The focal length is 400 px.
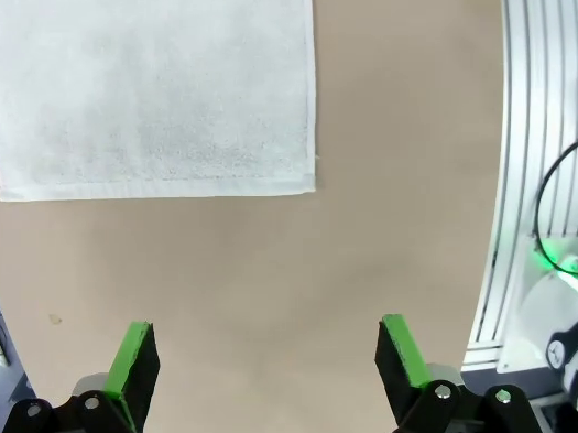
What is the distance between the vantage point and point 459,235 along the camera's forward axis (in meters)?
0.36

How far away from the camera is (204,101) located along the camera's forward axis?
0.34 m

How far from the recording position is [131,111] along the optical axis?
0.34m

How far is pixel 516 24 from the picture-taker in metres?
0.41

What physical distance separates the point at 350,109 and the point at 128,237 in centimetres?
25.1

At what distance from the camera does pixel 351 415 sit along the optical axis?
44.9cm

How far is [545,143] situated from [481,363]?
36.0 cm

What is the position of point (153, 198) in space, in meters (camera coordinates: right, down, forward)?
(-0.130, -0.017, 0.371)

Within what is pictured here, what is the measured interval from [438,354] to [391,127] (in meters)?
0.26

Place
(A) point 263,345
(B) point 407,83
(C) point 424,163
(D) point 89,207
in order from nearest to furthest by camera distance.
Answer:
(B) point 407,83
(C) point 424,163
(D) point 89,207
(A) point 263,345

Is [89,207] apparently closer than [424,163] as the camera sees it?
No

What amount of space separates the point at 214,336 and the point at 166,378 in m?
0.10

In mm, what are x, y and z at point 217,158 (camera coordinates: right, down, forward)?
(-64, -53, 354)

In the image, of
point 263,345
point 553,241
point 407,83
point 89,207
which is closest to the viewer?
point 407,83

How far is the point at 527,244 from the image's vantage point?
506mm

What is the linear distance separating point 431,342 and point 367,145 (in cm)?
22.6

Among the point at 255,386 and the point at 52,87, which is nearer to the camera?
the point at 52,87

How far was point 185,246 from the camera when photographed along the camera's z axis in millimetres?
385

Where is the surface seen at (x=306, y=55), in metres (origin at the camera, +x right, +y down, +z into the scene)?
(0.016, -0.136, 0.320)

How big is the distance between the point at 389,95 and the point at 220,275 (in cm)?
23.5

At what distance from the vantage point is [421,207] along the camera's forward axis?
35.8 cm

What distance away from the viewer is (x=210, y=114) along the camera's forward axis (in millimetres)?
341
